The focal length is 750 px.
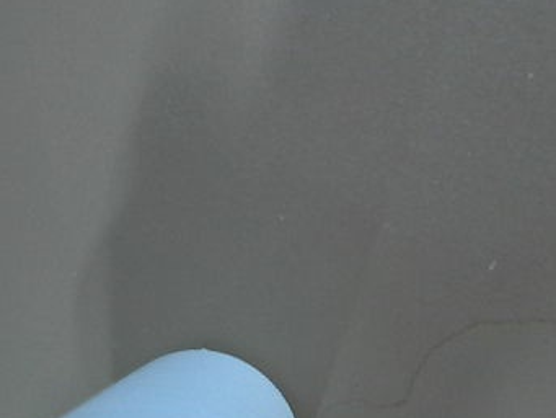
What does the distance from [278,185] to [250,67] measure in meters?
0.035

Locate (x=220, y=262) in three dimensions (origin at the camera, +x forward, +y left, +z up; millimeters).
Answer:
(221, 17, -15)

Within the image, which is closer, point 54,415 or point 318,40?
point 318,40

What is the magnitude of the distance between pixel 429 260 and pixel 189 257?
0.069m

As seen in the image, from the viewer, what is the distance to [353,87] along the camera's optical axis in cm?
21.0

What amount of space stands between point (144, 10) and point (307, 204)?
7.3cm

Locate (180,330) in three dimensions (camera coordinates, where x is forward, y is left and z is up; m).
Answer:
(0.226, 0.029, -0.036)

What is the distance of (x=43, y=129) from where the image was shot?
0.729ft

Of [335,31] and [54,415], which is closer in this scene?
[335,31]

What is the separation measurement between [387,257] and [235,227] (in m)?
0.044

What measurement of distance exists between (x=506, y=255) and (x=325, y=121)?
62 mm

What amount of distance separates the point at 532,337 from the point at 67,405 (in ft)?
0.454

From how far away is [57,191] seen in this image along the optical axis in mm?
224

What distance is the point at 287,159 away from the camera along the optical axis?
21.5 centimetres

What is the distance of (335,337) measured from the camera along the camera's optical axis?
0.221 metres

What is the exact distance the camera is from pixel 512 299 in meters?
0.213

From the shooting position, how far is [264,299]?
0.222m

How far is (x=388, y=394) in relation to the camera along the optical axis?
0.221 m

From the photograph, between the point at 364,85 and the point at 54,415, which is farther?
the point at 54,415

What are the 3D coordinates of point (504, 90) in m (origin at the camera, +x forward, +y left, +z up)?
(0.205, -0.062, 0.032)

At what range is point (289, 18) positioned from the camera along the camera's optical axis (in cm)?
20.9
